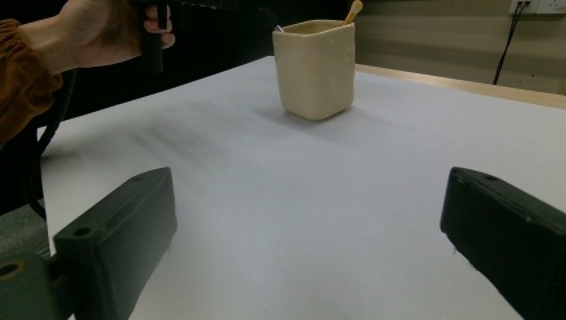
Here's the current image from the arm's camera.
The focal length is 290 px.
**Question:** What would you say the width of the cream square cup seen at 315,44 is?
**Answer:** 0.098 m

